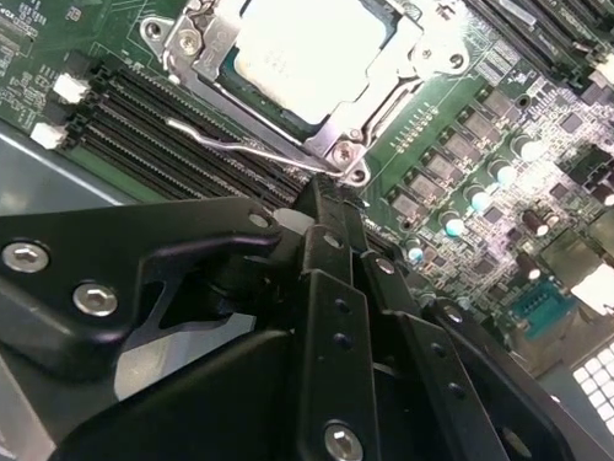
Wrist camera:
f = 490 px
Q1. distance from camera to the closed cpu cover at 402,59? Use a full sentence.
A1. The depth of the closed cpu cover at 402,59 is 0.173 meters.

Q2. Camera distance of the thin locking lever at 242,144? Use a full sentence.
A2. In camera coordinates, the thin locking lever at 242,144 has a depth of 0.191 meters.

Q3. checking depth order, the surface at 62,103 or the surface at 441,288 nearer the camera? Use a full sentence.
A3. When the surface at 62,103 and the surface at 441,288 are compared by distance to the camera, the closer is the surface at 62,103.

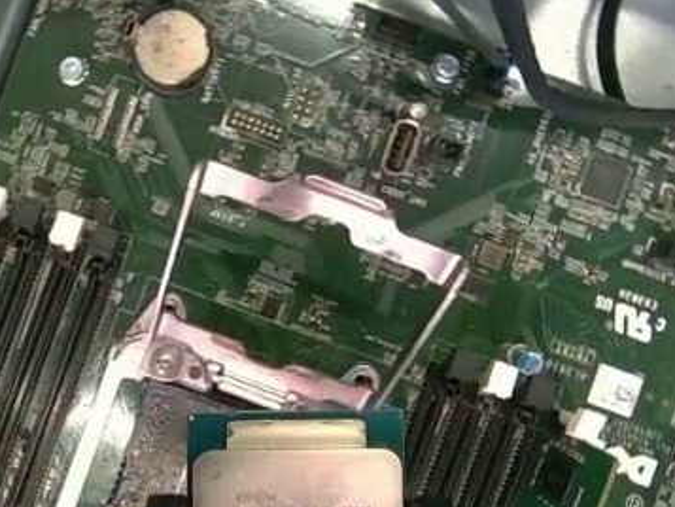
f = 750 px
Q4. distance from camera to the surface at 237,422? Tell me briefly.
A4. The depth of the surface at 237,422 is 0.157 meters.

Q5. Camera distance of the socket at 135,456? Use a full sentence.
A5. In camera coordinates, the socket at 135,456 has a depth of 0.195 meters.

